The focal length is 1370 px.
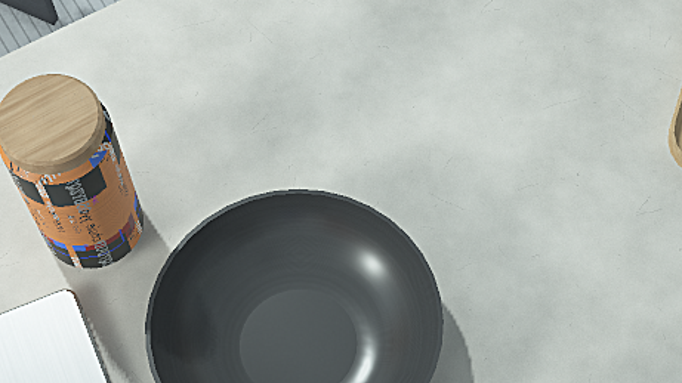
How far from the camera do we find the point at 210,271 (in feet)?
2.93

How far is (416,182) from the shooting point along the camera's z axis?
3.087 feet

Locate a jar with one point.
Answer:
(70,169)

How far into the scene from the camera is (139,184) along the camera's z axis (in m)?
0.94

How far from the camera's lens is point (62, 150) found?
2.583 feet

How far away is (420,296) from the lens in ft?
2.86

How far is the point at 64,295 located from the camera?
0.90 meters

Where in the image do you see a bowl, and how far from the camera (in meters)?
(293, 327), 0.892 meters

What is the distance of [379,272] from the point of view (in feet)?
2.94
